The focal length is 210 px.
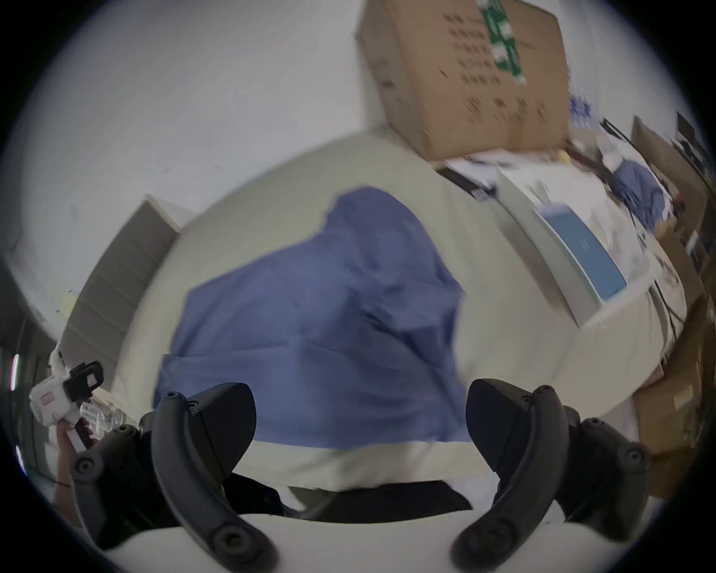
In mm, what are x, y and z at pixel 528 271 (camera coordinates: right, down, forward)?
(244, -22, 240)

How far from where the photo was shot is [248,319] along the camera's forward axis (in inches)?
14.03

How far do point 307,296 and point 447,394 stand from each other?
0.248 meters

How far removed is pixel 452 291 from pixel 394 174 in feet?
1.213

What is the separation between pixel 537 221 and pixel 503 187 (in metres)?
0.120

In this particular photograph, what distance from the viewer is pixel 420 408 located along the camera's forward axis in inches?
7.58

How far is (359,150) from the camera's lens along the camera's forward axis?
2.192ft

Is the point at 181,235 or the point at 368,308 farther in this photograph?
the point at 181,235

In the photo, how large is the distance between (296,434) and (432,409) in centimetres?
16.7

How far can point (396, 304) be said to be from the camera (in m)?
0.270

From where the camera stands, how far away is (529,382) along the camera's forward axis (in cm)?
17.2

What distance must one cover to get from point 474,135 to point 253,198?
0.807m

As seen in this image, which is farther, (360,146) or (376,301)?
(360,146)

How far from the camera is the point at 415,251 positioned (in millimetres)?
308

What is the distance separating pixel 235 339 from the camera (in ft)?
1.116

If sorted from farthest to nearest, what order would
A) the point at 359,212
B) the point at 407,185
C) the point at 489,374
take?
the point at 407,185 > the point at 359,212 > the point at 489,374

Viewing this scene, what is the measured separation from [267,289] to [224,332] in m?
0.126

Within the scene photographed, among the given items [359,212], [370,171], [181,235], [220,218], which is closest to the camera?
[359,212]

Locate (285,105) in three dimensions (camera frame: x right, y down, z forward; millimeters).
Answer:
(-345, -865, 726)

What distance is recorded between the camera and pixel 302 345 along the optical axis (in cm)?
28.3

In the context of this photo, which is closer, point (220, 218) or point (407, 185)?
point (407, 185)

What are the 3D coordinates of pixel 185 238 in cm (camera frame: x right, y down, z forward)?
(-95.4, -26.9, 90.8)

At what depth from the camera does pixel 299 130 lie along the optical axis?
0.845 m
